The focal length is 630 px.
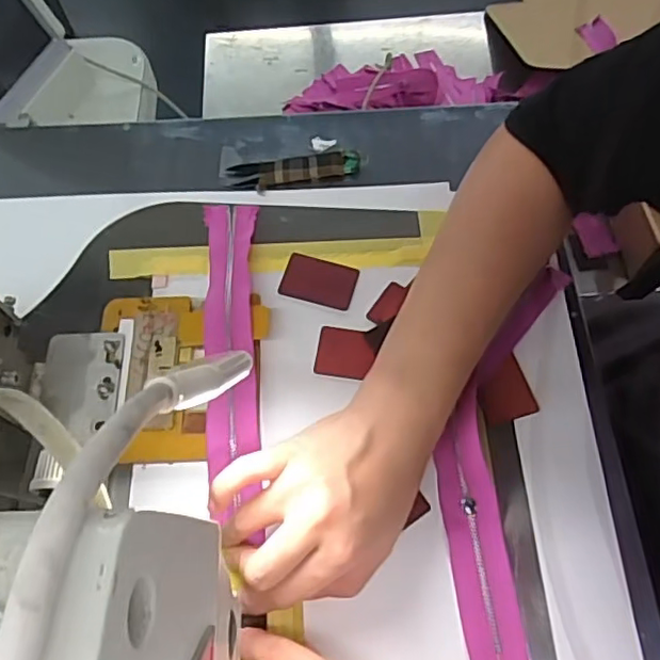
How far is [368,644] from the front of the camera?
0.356 m

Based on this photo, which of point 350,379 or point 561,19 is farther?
point 561,19

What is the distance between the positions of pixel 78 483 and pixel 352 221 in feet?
1.182

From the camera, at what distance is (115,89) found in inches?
27.37

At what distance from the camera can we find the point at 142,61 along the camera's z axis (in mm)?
710

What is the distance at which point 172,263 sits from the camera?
0.455 m

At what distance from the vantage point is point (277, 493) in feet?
1.096

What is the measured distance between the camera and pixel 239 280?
445mm

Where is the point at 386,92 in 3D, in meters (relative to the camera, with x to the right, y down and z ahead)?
(0.074, -0.312, 0.801)

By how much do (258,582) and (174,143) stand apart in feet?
1.135

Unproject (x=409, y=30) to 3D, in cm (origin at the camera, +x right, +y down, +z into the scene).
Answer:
(12.5, -46.8, 94.8)

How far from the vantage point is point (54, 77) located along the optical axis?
2.152ft

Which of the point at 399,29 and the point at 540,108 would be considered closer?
the point at 540,108

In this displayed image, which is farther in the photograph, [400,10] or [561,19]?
[400,10]

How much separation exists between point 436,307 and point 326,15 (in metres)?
2.161

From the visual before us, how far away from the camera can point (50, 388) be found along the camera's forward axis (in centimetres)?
40.8

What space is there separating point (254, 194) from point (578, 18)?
33.31 inches

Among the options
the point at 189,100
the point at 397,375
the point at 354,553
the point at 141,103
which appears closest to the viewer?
the point at 354,553

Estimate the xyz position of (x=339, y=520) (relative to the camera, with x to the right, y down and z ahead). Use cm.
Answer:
(0.5, 9.4, 32.0)

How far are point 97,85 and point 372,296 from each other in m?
0.458

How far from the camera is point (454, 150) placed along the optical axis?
498 millimetres

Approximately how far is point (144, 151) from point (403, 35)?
60.2cm

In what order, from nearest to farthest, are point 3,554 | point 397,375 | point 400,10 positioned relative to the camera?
point 3,554
point 397,375
point 400,10
